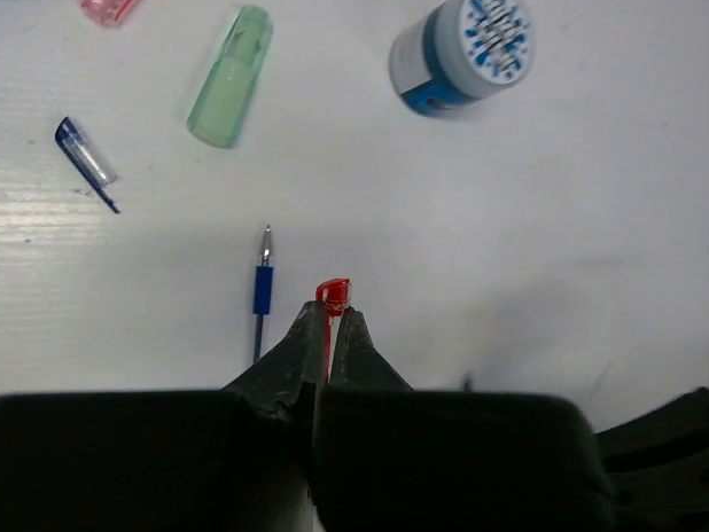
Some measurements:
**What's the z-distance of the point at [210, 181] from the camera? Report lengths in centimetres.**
Somewhere near 25.9 cm.

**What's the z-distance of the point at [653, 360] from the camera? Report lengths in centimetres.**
Somewhere near 49.0 cm.

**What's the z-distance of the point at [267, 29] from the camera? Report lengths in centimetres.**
Somewhere near 26.4 cm.

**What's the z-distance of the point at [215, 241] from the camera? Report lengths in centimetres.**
Somewhere near 26.2 cm.

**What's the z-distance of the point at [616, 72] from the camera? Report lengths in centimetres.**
Somewhere near 43.6 cm.

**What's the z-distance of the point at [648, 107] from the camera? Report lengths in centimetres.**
Somewhere near 46.3 cm.

